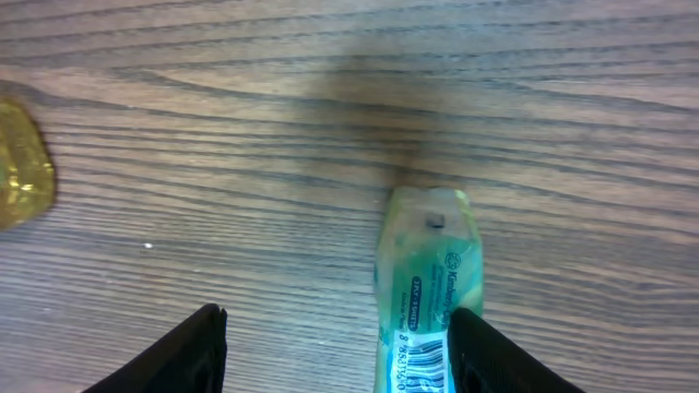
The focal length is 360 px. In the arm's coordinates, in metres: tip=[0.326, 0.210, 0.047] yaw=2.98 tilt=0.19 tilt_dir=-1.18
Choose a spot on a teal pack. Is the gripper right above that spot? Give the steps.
Teal pack: pixel (428, 273)
Where the gripper would land: (360, 245)
Offset right in the image ≈ 0.021 m
Offset up in the image ≈ 0.015 m (measured in the arm's xy plane; from this camera angle, the point appears below the landing spot)
Image right, in the arm's axes = (cos(yaw), sin(yaw)) = (cos(2.98), sin(2.98)) = (-0.987, 0.161)
Image up, in the arm's axes = (-sin(yaw), cos(yaw)) = (-0.161, -0.987)
Move = offset right * image right + offset up * image up = 0.021 * (-0.987, 0.161) + 0.015 * (-0.161, -0.987) = (-0.023, -0.011) m
New position = tip + move = (0.326, 0.210) + (-0.023, -0.011) = (0.303, 0.199) m
Length of the move = sqrt((-0.023)^2 + (-0.011)^2) = 0.025 m
Lined up (within 0.02 m)? 0.025 >= 0.02, so no
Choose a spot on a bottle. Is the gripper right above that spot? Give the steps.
Bottle: pixel (25, 164)
Where the gripper would land: (360, 245)
Offset right in the image ≈ -0.140 m
Offset up in the image ≈ 0.032 m
Image right, in the arm's axes = (cos(yaw), sin(yaw)) = (cos(2.98), sin(2.98)) = (-0.987, 0.161)
Image up, in the arm's axes = (-sin(yaw), cos(yaw)) = (-0.161, -0.987)
Move = offset right * image right + offset up * image up = -0.140 * (-0.987, 0.161) + 0.032 * (-0.161, -0.987) = (0.133, -0.054) m
New position = tip + move = (0.326, 0.210) + (0.133, -0.054) = (0.459, 0.156) m
Length of the move = sqrt(0.133^2 + (-0.054)^2) = 0.144 m
Lined up (within 0.02 m)? 0.144 >= 0.02, so no
